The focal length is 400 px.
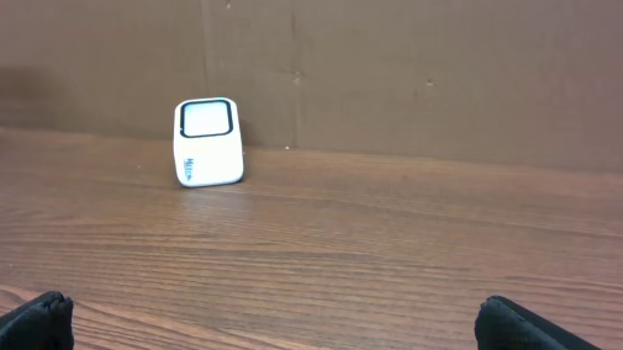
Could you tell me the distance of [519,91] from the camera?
0.554 meters

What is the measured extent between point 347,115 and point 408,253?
270mm

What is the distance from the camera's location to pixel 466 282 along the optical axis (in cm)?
37.4

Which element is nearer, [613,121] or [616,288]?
[616,288]

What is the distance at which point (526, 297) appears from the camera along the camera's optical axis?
1.171 ft

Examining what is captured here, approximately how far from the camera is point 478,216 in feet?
1.556

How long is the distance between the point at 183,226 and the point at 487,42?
0.452m

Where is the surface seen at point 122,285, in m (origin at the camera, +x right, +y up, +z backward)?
(-0.176, -0.103, -0.363)

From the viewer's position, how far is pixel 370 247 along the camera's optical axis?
42.0 cm

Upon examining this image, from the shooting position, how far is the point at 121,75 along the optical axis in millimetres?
668

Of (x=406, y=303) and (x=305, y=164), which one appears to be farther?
(x=305, y=164)

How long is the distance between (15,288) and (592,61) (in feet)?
2.292

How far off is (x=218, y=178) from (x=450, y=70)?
34.9 cm

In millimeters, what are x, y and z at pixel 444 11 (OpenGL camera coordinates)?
(173, 214, -528)

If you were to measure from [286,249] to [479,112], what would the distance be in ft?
1.141

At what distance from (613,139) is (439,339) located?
1.396ft

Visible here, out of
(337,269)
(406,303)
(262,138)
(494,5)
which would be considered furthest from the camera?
(262,138)

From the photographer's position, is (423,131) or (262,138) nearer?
(423,131)

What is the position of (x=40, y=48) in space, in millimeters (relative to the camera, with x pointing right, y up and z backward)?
(-487, 227, -679)

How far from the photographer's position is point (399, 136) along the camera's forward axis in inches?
24.19

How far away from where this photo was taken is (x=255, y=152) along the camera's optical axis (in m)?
0.645

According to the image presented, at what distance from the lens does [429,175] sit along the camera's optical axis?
0.566 metres

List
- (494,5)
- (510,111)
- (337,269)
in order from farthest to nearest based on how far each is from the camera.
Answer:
(510,111), (494,5), (337,269)
